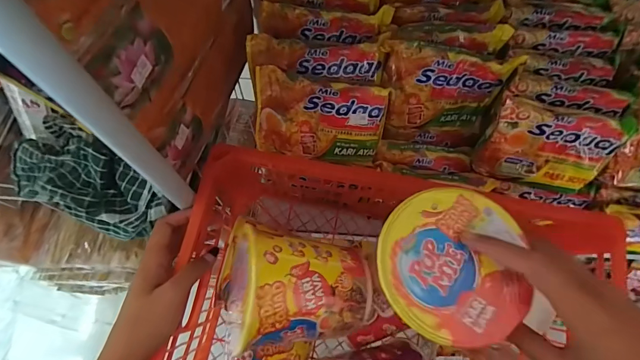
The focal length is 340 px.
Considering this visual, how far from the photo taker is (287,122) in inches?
14.86

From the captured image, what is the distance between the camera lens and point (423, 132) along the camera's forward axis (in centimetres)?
43.7

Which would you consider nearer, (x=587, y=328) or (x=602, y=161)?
(x=587, y=328)

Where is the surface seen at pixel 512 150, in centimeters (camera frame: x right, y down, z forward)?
(21.2, -3.3, 37.3)

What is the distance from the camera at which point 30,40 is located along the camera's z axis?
151 mm

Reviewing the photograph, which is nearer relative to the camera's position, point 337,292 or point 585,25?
point 337,292

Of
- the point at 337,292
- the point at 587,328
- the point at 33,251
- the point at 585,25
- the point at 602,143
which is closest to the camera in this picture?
the point at 587,328

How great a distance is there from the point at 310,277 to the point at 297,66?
0.761 ft

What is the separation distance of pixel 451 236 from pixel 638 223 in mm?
313

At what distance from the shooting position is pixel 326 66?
375mm

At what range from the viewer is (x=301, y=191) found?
437 millimetres

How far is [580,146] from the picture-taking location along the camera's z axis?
0.354 meters

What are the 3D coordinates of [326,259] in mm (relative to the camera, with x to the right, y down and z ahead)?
(6, 68, 291)

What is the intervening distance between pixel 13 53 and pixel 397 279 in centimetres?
23.6

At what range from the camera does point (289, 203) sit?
45.8 centimetres

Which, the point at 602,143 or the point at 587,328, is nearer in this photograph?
the point at 587,328

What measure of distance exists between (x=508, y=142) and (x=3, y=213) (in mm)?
655

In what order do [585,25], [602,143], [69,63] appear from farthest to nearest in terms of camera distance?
[585,25] → [602,143] → [69,63]

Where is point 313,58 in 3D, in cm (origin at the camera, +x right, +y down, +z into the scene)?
(-0.7, -13.4, 37.3)

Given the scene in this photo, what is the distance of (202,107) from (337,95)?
0.456 ft

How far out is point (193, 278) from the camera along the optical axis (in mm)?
305

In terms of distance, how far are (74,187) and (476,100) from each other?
17.88 inches

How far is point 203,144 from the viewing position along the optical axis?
362 mm
